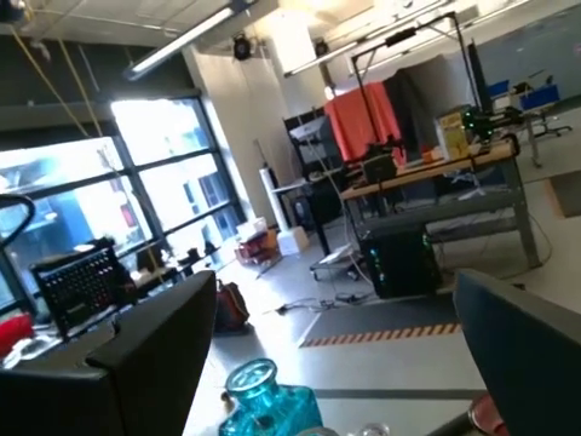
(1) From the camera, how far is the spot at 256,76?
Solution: 5.73 metres
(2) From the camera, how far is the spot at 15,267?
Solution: 3.39 metres
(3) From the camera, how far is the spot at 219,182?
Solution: 5.73 metres
